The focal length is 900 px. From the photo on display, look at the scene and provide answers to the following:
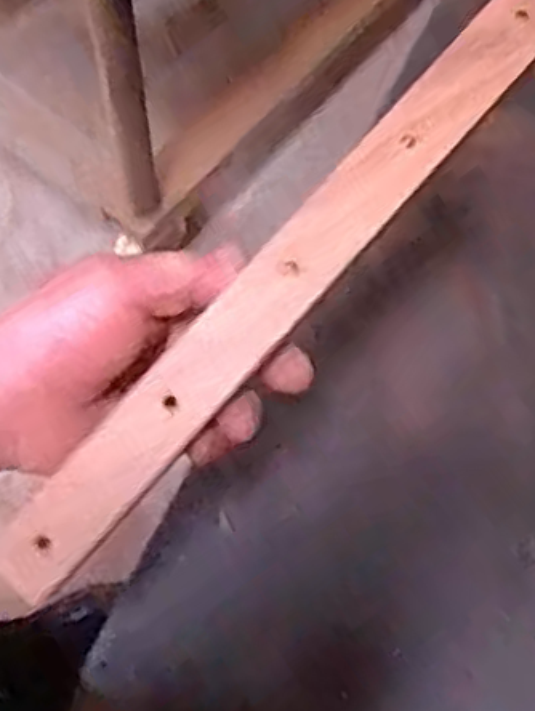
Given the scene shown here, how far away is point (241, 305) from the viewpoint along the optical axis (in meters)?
0.359

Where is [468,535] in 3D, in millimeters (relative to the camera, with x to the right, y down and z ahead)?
(121, 108, 543)

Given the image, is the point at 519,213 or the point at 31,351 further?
the point at 519,213

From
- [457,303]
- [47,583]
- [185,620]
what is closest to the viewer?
[185,620]

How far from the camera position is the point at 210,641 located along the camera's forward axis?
1.715ft

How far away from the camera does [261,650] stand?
0.530 meters

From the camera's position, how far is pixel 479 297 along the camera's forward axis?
0.593 metres

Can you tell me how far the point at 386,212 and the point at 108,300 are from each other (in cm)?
11.7

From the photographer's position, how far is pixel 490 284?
59.7 centimetres

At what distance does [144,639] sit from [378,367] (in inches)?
8.42

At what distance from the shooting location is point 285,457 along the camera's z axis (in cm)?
54.4

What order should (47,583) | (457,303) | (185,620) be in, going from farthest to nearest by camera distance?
1. (47,583)
2. (457,303)
3. (185,620)

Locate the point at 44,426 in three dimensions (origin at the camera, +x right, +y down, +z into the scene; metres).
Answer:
(-0.089, 0.028, 0.362)

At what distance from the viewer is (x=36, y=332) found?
34.7cm

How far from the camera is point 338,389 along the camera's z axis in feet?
1.843

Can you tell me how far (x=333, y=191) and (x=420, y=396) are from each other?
234 millimetres

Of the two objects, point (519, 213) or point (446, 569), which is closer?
point (446, 569)

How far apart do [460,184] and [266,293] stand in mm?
295

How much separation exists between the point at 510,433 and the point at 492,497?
0.140ft

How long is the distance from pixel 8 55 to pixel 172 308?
5.281 feet

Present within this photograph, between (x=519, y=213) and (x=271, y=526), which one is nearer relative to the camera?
(x=271, y=526)

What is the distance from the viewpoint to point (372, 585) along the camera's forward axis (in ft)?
1.774

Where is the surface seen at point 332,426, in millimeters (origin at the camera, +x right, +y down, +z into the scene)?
(40, 44, 554)
